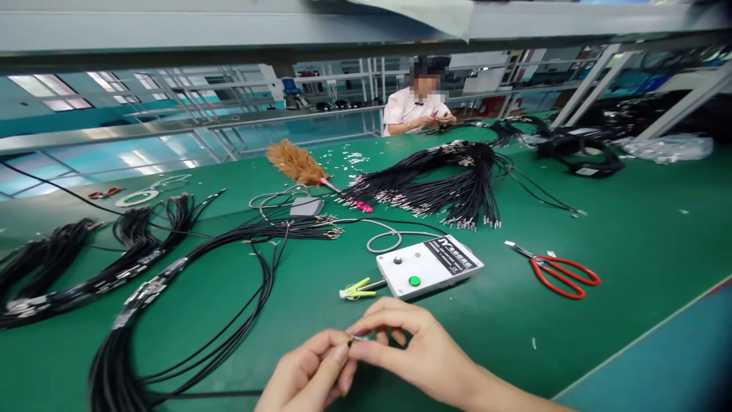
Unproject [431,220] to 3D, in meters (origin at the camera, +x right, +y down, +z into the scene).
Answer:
(0.151, 0.047, 0.460)

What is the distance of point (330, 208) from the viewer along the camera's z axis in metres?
0.52

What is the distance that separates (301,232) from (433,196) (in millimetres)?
386

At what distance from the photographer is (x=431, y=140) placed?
104.9cm

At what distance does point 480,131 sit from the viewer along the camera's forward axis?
1.11m

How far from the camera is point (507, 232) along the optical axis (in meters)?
0.42

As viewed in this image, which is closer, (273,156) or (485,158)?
(485,158)

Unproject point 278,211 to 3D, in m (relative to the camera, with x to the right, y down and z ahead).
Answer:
(-0.271, 0.019, 0.520)

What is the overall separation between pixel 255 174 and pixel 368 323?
2.743 feet

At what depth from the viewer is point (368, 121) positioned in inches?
124.39

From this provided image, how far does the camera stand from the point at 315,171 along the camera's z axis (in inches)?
25.28

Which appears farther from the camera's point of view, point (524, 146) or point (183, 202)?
point (524, 146)

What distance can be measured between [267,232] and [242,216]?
0.15 m

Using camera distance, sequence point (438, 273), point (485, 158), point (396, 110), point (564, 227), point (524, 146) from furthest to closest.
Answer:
point (396, 110), point (524, 146), point (485, 158), point (564, 227), point (438, 273)

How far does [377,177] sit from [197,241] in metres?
0.54

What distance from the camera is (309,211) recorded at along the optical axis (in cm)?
50.2

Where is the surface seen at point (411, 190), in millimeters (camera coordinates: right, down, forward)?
(122, -67, 561)

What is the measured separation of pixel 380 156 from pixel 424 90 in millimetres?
612

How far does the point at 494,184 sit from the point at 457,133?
830 millimetres

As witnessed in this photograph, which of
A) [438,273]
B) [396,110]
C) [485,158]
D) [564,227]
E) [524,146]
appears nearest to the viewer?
[438,273]

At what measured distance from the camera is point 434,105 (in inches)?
46.76

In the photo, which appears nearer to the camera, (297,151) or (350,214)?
(350,214)

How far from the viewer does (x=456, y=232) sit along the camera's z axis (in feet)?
1.40
